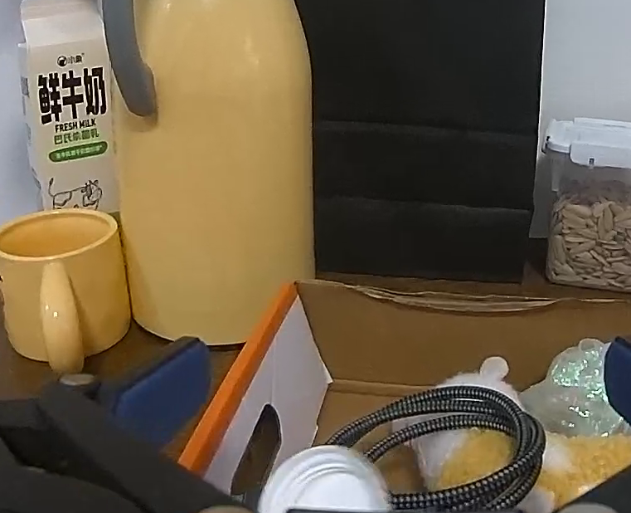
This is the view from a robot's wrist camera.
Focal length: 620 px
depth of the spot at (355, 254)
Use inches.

20.8 inches

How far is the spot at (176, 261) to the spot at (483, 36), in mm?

280 millimeters

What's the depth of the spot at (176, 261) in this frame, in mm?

397 millimeters

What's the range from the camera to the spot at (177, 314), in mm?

411 millimeters

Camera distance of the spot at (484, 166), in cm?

47.5 centimeters

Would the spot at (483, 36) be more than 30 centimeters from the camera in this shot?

yes

